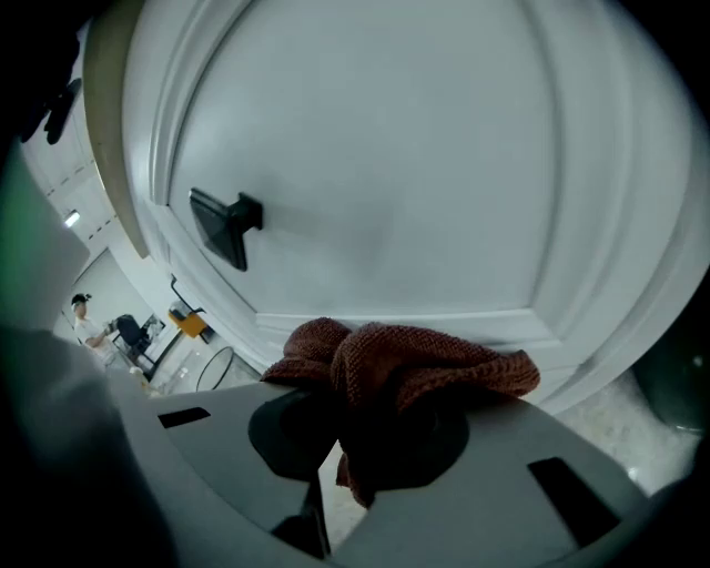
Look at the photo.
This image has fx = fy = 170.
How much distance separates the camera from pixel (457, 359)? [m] 0.071 m
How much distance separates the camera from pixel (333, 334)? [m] 0.101 m
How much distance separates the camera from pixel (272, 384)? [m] 0.074 m
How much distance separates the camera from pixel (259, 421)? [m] 0.042 m
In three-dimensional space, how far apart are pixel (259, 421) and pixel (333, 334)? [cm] 6.3 cm
